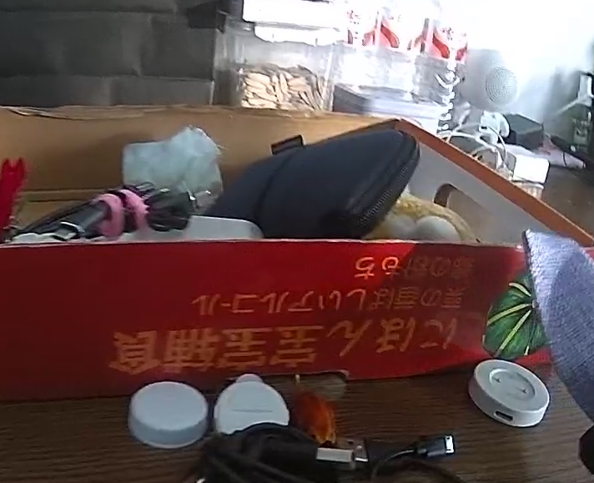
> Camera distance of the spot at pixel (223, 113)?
0.435 metres, roughly.
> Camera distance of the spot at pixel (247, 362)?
0.250 metres, roughly.
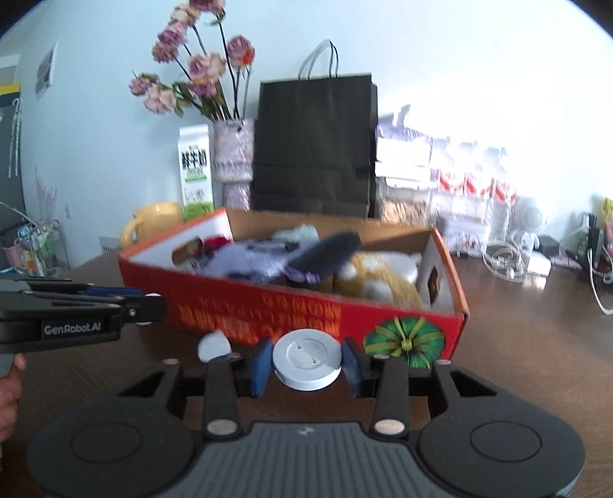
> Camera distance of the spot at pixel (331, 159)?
0.534 metres, roughly.
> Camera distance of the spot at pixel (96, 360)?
0.212 metres, roughly.
